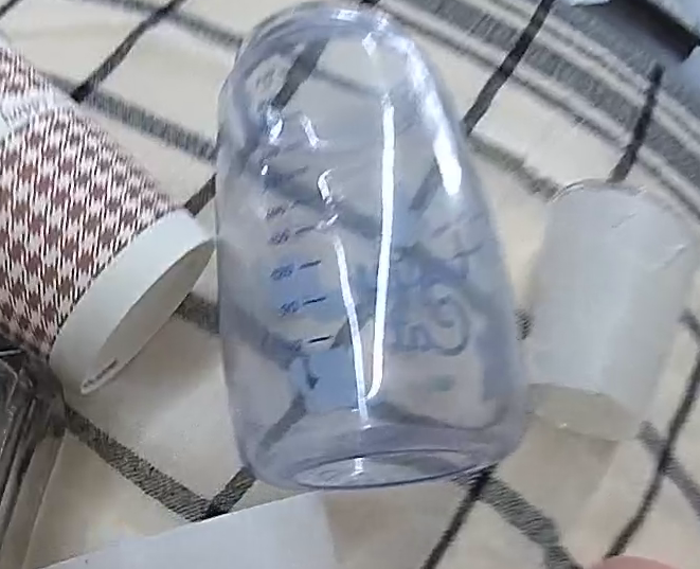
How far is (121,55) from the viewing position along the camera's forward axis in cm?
22.1

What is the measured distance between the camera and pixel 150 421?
16.6 centimetres

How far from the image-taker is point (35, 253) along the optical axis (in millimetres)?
128

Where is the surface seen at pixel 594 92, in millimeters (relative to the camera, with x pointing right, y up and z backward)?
(107, 89, -266)

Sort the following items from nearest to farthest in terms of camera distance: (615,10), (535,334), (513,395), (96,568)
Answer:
(96,568) < (513,395) < (535,334) < (615,10)

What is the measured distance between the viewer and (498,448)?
131 mm

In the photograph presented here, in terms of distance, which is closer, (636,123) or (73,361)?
(73,361)

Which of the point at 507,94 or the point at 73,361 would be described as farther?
the point at 507,94

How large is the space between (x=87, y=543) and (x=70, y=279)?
72 mm

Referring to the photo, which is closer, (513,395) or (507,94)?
(513,395)

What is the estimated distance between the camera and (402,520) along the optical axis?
171 millimetres

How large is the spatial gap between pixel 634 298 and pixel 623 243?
1.6 cm

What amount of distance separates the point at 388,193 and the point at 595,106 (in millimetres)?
163

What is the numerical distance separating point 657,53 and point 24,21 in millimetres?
435

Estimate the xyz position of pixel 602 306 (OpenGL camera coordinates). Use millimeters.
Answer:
(70, -3, -173)

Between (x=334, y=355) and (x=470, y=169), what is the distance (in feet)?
0.195

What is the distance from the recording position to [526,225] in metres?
0.222

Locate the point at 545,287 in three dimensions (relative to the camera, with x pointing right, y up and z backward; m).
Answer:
(0.057, 0.001, -0.186)

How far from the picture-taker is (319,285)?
136 millimetres

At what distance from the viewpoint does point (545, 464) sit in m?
0.188

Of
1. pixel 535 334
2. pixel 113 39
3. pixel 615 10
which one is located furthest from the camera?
pixel 615 10

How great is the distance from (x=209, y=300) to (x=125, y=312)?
0.176 feet

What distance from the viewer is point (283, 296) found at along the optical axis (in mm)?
136
